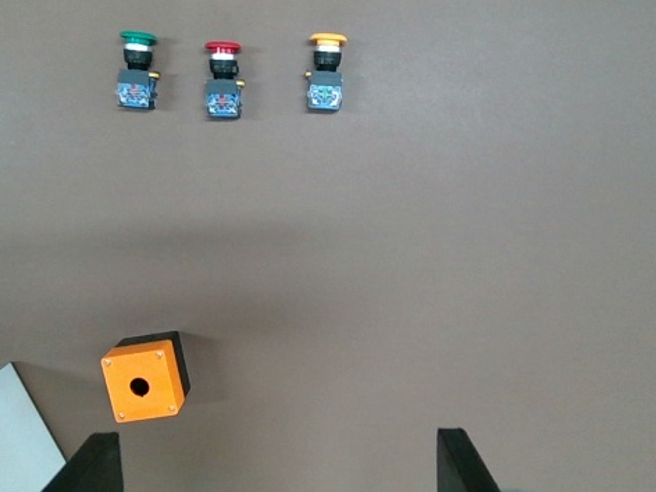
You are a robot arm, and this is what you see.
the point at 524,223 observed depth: 24.3 inches.
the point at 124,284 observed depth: 24.7 inches.
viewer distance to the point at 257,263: 24.6 inches.
